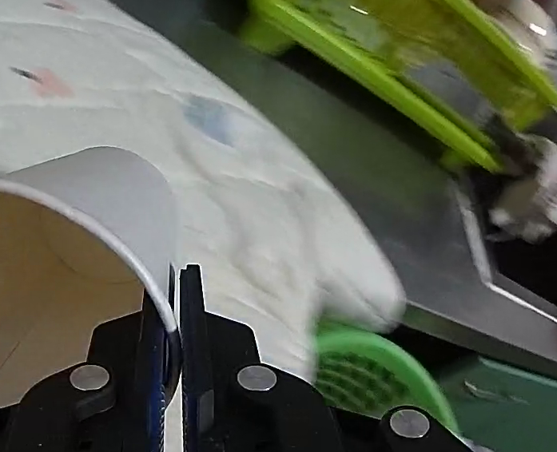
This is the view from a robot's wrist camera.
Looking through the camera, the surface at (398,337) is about 47.5 cm away.
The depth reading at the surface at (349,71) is 49.0 cm.
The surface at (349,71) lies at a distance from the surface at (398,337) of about 27.2 cm.
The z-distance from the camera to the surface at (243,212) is 31.7 cm.
